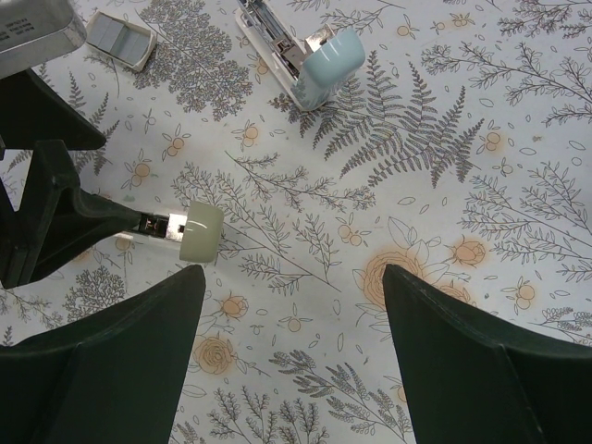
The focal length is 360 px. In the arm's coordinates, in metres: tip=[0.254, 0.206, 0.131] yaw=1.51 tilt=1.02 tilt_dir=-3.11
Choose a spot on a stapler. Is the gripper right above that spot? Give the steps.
Stapler: pixel (311, 68)
Spot straight below the gripper: (319, 275)
Gap right in the picture ≈ 0.006 m, after correcting for the viewing angle (in raw pixels, the point is left of the landing spot)
Gap up in the picture ≈ 0.094 m
Picture right, in the arm's axes = (cos(yaw), sin(yaw)) = (cos(1.51), sin(1.51)) = (0.061, 0.998)
Picture up, in the arm's axes = (-sin(yaw), cos(yaw)) = (-0.998, 0.061)
Move = gap right × picture right + gap up × picture up = 0.006 × (0.061, 0.998) + 0.094 × (-0.998, 0.061) = (-0.093, 0.012) m
Goal = tip + move = (0.254, 0.206) + (-0.093, 0.012) = (0.161, 0.218) m
Length of the move = √((-0.093)² + 0.012²) = 0.094 m
Lined up (within 0.02 m)? 0.094 ≥ 0.02, so no
